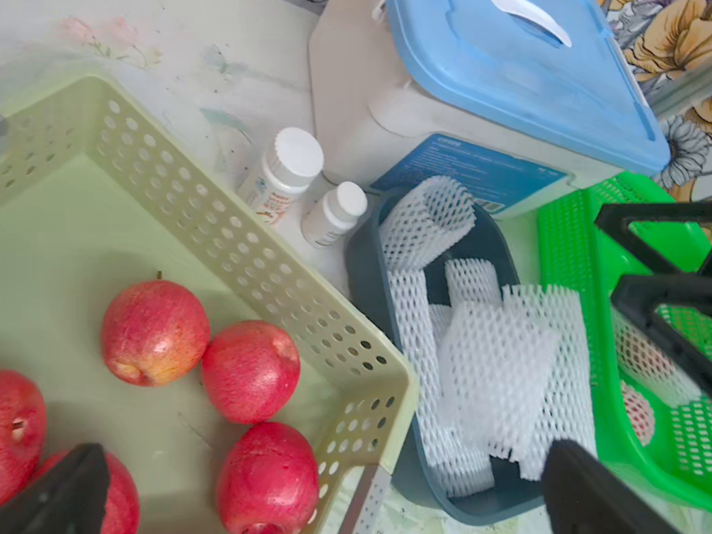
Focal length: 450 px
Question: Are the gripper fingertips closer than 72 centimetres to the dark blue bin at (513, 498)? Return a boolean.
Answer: true

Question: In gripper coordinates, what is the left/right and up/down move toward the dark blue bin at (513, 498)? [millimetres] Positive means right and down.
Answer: 135, 240

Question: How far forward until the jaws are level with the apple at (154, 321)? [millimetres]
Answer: 142

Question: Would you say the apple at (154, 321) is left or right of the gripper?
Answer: left

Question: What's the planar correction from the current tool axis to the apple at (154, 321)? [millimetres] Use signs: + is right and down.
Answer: -101, 79

